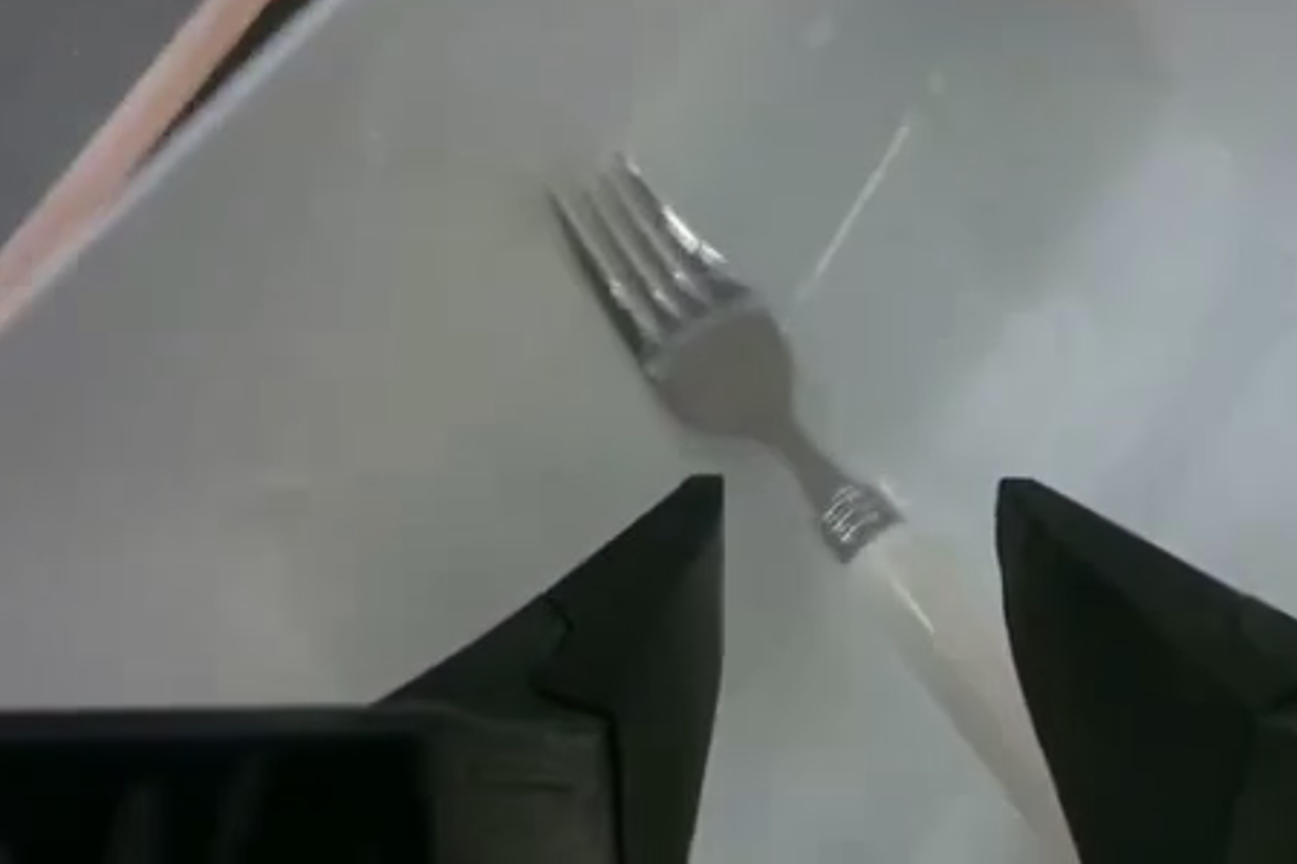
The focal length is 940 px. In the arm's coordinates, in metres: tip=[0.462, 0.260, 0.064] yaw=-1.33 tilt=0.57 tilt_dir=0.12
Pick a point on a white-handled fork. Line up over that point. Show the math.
White-handled fork: pixel (726, 397)
Spot straight below the gripper: (814, 531)
Gap right in the picture ≈ -0.016 m
Gap up in the picture ≈ 0.024 m
Picture right, in the arm's axes = (cos(yaw), sin(yaw)) = (cos(-1.33), sin(-1.33)) = (0.238, -0.971)
Picture up, in the arm's axes = (-sin(yaw), cos(yaw)) = (0.971, 0.238)
Move = gap right × picture right + gap up × picture up = -0.016 × (0.238, -0.971) + 0.024 × (0.971, 0.238) = (0.019, 0.021) m
Target = tip + move = (0.462, 0.260) + (0.019, 0.021) = (0.481, 0.281) m
Length of the move = √(0.019² + 0.021²) = 0.028 m
Lined up to begin with (within 0.02 m)? 0.028 ≥ 0.02, so no
